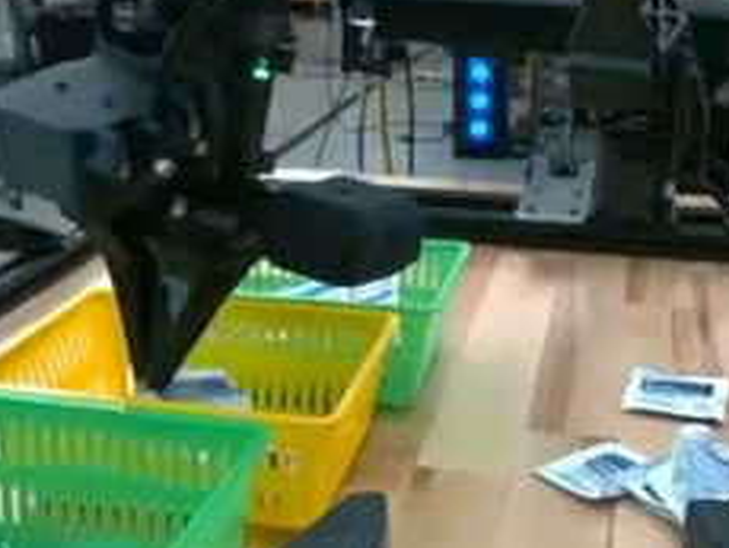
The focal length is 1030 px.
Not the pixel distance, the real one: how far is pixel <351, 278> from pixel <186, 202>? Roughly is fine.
7 centimetres.
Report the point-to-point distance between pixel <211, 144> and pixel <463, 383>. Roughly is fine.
22 centimetres.
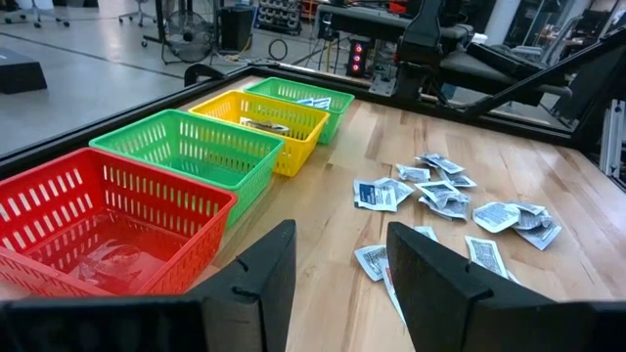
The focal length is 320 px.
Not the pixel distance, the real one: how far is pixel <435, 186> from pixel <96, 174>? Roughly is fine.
37 centimetres.
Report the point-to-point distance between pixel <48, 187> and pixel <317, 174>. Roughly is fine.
27 centimetres.
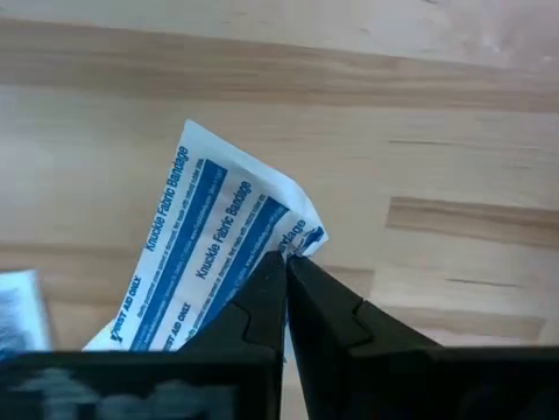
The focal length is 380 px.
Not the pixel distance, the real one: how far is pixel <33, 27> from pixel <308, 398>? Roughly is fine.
13 centimetres.
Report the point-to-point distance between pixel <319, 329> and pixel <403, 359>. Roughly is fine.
3 centimetres.
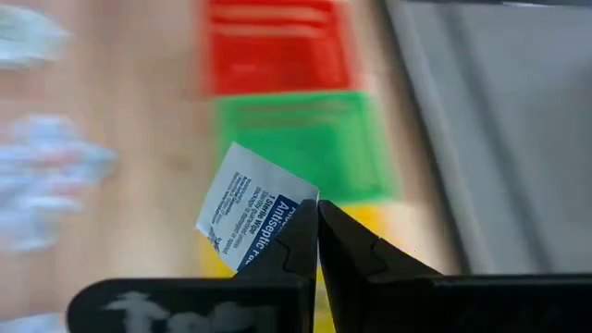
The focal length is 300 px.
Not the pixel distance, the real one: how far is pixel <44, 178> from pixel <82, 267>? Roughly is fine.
9 centimetres.
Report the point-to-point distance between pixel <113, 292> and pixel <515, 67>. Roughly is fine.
57 centimetres.
